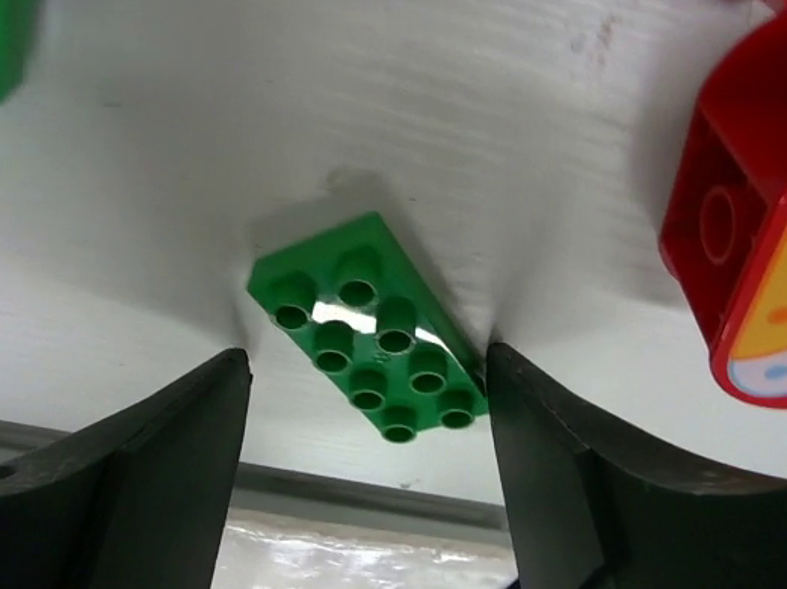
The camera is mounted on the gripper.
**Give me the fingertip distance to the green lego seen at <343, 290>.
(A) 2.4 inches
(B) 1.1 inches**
(B) 1.1 inches

